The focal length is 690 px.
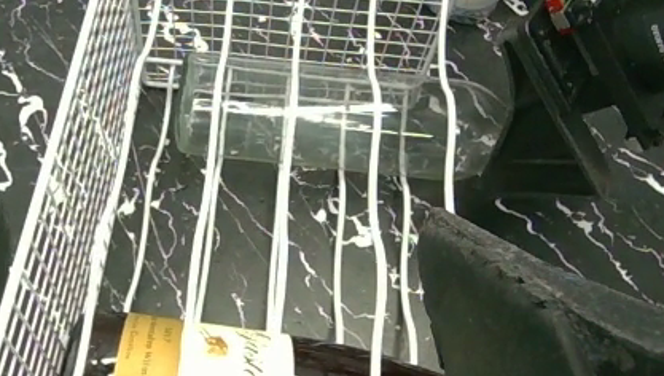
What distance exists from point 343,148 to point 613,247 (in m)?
0.181

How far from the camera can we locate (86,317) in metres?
0.288

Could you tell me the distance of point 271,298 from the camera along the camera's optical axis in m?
0.414

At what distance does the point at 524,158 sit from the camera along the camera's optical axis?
0.399 meters

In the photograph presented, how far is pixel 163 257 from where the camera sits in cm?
41.8

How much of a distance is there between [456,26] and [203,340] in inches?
13.63

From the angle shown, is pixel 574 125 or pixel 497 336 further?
pixel 574 125

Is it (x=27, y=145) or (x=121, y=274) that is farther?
(x=27, y=145)

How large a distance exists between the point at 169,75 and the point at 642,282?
0.338 m

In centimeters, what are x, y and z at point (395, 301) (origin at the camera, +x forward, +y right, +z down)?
(42.9, 3.6, 6.8)

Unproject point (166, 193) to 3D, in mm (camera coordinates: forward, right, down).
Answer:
(441, -109, 4)

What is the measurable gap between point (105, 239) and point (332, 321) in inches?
5.63

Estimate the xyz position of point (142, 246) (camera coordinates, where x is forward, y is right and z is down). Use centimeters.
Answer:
(41.6, -11.7, 3.6)

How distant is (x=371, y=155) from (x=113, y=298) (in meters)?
0.189

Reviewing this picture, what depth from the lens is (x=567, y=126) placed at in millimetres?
367

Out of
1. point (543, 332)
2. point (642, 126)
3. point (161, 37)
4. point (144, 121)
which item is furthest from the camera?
point (161, 37)

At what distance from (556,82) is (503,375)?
10.81 inches

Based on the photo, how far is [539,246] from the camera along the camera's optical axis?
464 millimetres

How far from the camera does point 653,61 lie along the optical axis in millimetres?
341

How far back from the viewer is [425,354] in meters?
0.416

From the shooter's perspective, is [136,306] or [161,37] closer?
[136,306]

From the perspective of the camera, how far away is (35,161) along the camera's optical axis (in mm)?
439

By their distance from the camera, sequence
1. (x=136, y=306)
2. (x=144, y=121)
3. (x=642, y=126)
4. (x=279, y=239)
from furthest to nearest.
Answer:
(x=144, y=121)
(x=279, y=239)
(x=136, y=306)
(x=642, y=126)
